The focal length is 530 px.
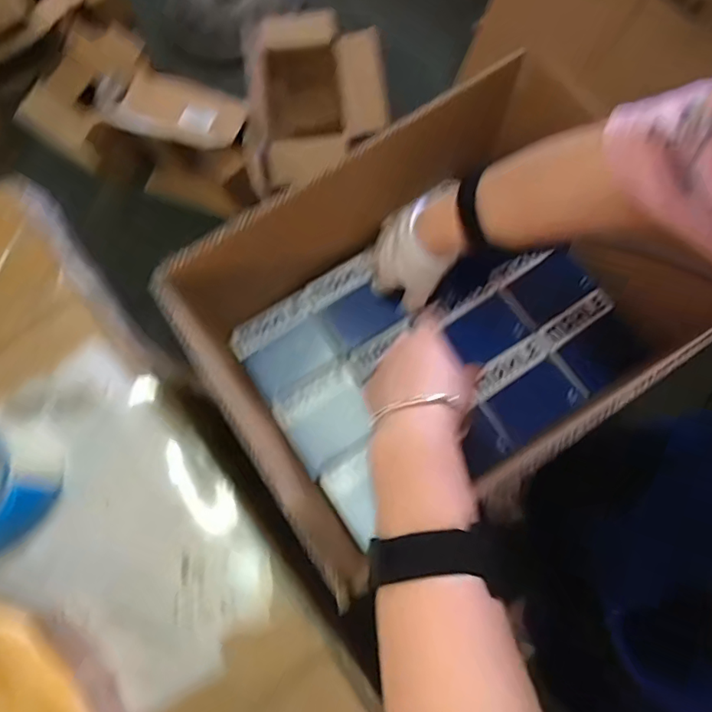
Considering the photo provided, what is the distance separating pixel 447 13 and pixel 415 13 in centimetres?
9.2

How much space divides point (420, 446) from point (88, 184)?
155.3 centimetres

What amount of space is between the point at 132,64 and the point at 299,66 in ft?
1.29

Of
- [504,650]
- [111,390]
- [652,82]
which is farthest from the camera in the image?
[652,82]

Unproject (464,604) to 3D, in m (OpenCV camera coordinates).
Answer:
(0.051, 0.115, 0.245)

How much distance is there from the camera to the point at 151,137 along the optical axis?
1139mm

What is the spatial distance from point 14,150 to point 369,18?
42.03 inches

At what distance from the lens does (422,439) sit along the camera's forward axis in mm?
290

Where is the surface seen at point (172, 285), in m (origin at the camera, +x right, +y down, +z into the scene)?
(-0.159, -0.062, 0.463)

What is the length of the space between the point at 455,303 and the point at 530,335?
94 mm

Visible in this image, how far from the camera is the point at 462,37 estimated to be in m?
1.50

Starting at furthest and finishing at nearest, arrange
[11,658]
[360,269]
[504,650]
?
[360,269] → [11,658] → [504,650]

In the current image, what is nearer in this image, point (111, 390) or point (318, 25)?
point (111, 390)

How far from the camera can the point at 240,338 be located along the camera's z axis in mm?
621

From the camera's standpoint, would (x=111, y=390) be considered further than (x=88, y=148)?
No

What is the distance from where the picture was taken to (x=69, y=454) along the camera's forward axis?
0.49 m

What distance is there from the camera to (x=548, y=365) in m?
0.59

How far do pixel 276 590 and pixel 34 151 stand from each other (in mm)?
1478

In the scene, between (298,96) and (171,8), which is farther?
(171,8)

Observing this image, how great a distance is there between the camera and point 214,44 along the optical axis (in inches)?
58.17

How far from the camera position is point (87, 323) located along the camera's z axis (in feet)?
1.72

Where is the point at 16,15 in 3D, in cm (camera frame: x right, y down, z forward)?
(-82.7, -83.1, 129.6)

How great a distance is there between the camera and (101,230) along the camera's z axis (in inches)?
61.32
